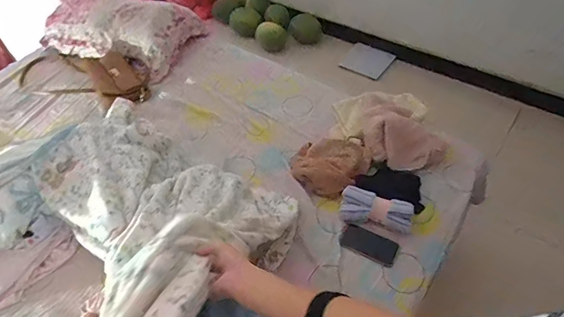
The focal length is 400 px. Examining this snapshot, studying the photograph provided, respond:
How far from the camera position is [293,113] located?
153.0 centimetres

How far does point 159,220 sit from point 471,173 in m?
1.076

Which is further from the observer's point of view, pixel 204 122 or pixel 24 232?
pixel 204 122

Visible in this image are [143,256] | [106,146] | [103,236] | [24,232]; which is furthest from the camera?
[106,146]

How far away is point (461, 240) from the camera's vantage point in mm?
1355

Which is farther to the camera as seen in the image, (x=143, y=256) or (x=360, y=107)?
(x=360, y=107)

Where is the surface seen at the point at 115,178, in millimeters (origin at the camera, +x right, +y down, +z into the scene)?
(-460, 54, 1099)

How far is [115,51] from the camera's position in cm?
167.0

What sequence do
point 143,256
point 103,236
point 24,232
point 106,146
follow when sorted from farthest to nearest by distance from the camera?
point 106,146
point 24,232
point 103,236
point 143,256

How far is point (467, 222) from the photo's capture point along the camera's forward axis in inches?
54.33

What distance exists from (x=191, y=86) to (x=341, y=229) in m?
0.803

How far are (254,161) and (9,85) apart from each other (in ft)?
3.863

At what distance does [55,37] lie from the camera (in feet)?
5.736

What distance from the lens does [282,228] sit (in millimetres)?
1030

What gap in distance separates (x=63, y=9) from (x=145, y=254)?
1586 millimetres

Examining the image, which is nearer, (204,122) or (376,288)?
(376,288)

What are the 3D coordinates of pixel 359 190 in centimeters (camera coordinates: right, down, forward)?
(22.5, 9.3, 117.9)

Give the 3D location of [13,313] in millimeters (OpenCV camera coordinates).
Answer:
(-708, 409, 1028)

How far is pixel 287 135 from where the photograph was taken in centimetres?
151.4

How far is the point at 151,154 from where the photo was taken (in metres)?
1.232

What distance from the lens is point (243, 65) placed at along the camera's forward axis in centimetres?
183.3

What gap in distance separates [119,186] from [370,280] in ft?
2.357
